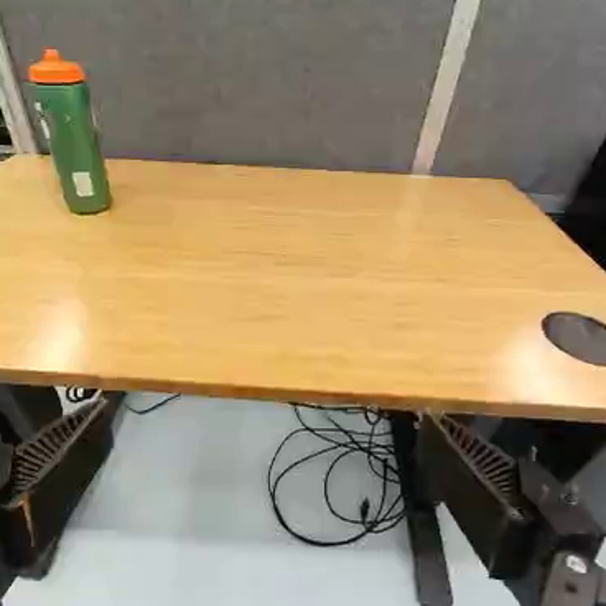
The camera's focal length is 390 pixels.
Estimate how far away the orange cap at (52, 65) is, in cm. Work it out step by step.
Real size ≈ 6.5 cm
Edge pixels: (30, 65), (79, 65)
Size in pixels = 79 - 30 = 49 px
Depth = focal length × real size / size in pixels = 390 × 6.5 / 49 = 51.7 cm
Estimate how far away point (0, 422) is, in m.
0.925
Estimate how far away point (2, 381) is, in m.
0.402
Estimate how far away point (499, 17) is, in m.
0.679
